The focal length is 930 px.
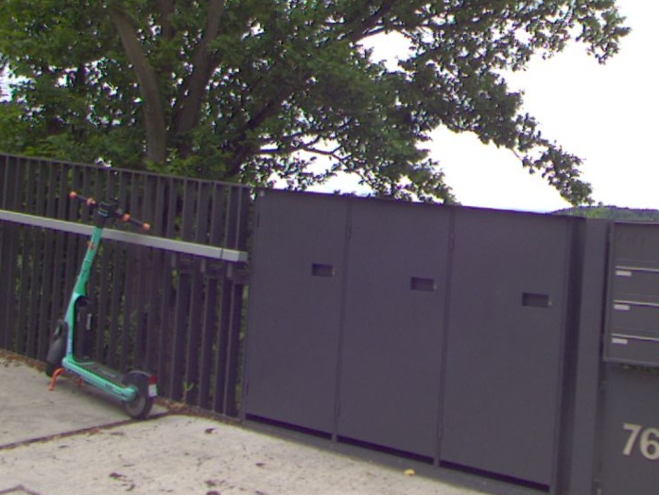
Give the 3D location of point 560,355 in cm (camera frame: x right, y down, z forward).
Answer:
(120, 54, 471)

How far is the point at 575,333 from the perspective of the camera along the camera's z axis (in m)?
4.73

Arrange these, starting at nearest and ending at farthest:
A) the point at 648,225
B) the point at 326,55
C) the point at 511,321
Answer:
the point at 648,225, the point at 511,321, the point at 326,55

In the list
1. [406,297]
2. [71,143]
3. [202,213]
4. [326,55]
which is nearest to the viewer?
[406,297]

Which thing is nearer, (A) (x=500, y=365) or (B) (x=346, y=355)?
(A) (x=500, y=365)

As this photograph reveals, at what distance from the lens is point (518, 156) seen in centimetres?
972

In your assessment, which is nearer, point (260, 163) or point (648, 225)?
point (648, 225)

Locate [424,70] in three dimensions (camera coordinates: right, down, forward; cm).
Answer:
(100, -176, 958)

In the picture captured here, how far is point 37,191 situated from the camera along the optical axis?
8549 millimetres

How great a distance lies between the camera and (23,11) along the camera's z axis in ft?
29.7

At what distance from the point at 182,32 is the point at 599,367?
441 cm

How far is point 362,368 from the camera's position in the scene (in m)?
5.39

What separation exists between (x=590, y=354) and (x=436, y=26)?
4.59 metres

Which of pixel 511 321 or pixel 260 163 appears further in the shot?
pixel 260 163

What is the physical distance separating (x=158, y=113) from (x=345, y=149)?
3308 mm

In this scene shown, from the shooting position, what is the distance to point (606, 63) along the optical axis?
9437 millimetres

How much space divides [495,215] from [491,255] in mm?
208

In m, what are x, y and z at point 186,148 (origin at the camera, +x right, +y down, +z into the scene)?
(-1.08, -0.75, 7.49)

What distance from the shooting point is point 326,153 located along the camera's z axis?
9703 mm

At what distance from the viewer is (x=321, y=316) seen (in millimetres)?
5579

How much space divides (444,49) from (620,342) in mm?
4799

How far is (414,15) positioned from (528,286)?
4.74 m

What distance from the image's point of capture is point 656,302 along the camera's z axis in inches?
175
